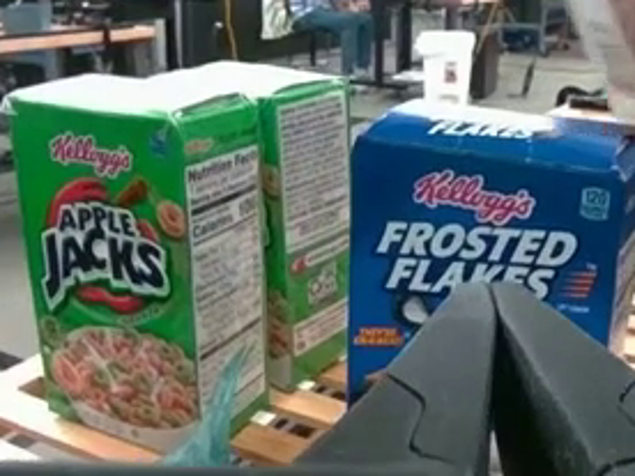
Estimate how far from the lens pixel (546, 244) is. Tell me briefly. Pixel (546, 244) has a depth from the camera of 18.4 cm.
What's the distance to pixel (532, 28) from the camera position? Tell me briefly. Looking through the camera, pixel (532, 28) is about 523.9 cm away.
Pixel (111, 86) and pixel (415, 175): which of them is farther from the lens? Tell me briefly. When pixel (111, 86) and pixel (415, 175) are compared by camera distance, the farther is pixel (111, 86).
